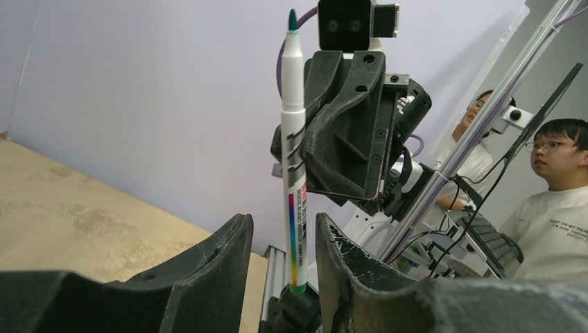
[INFO] the point at [354, 136] distance from viewpoint (inches): 7.6
[INFO] depth at the point at [295, 316] (inches): 20.5
[INFO] sensor-to-point at [44, 74] distance (inches): 27.8
[INFO] the point at [265, 257] distance from viewpoint (inches): 33.4
[INFO] range to the point at [84, 122] (inches): 29.2
[INFO] the point at [90, 317] distance from the point at [414, 210] (inches): 32.7
[INFO] dist the point at [354, 136] to the point at [265, 257] (inches): 28.3
